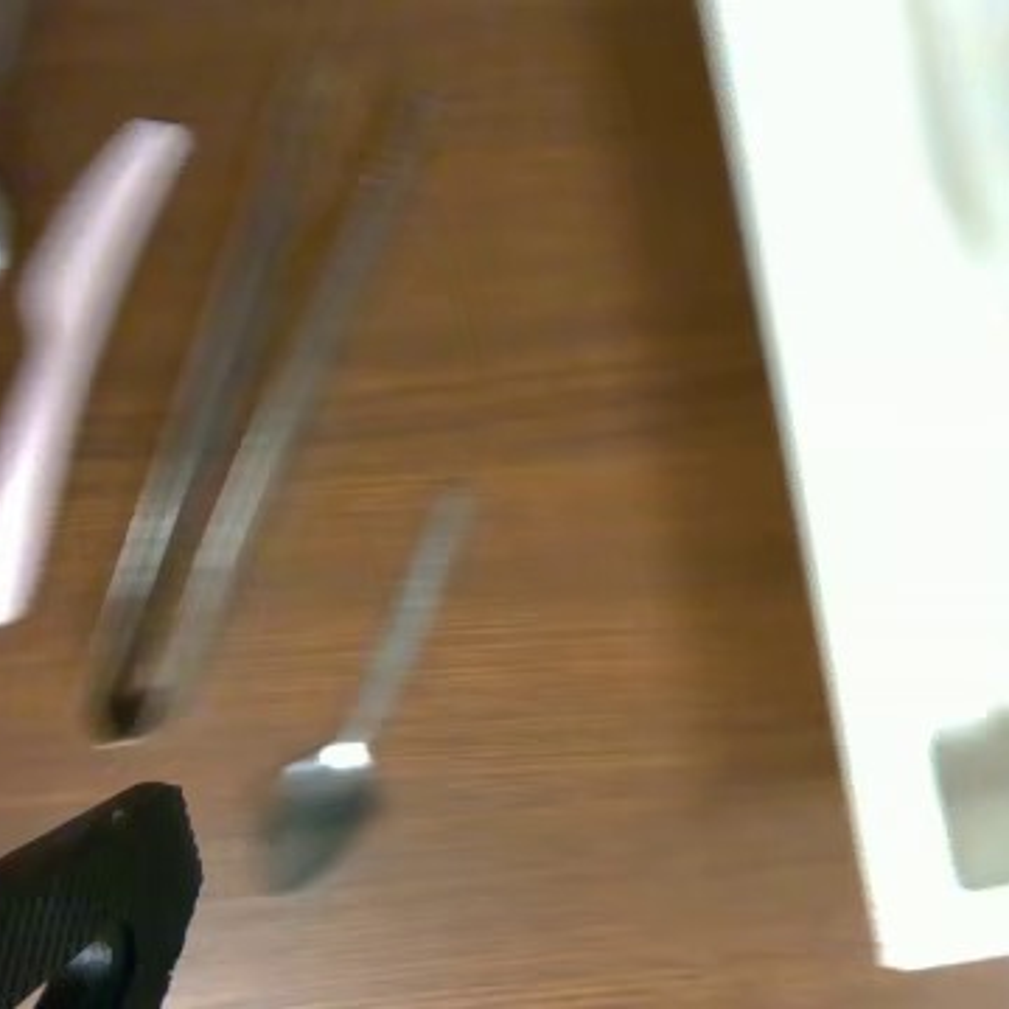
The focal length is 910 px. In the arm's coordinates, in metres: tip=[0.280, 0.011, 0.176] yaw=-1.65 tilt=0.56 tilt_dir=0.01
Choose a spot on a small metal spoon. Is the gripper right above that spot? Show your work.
Small metal spoon: at (376, 688)
Spot straight below the gripper: (658, 680)
Error right in the image ~ -0.088 m
Error up in the image ~ -0.004 m
Image right, in the arm's axes = (cos(yaw), sin(yaw)) = (cos(-1.65), sin(-1.65)) = (-0.079, -0.997)
Image up, in the arm's axes = (-sin(yaw), cos(yaw)) = (0.997, -0.079)
Move = error right * image right + error up * image up = -0.088 * (-0.079, -0.997) + (-0.004) * (0.997, -0.079) = (0.003, 0.088) m
New position = tip + move = (0.280, 0.011) + (0.003, 0.088) = (0.283, 0.099) m
Length of the move = sqrt(0.003**2 + 0.088**2) = 0.088 m
Lined up (within 0.02 m)? 0.088 >= 0.02, so no
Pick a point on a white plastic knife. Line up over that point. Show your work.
White plastic knife: at (40, 365)
Spot straight below the gripper: (658, 680)
Error right in the image ~ -0.205 m
Error up in the image ~ 0.099 m
Image right, in the arm's axes = (cos(yaw), sin(yaw)) = (cos(-1.65), sin(-1.65)) = (-0.079, -0.997)
Image up, in the arm's axes = (-sin(yaw), cos(yaw)) = (0.997, -0.079)
Move = error right * image right + error up * image up = -0.205 * (-0.079, -0.997) + 0.099 * (0.997, -0.079) = (0.115, 0.197) m
New position = tip + move = (0.280, 0.011) + (0.115, 0.197) = (0.395, 0.208) m
Length of the move = sqrt(0.115**2 + 0.197**2) = 0.228 m
Lined up to begin with (within 0.02 m)? 0.228 >= 0.02, so no
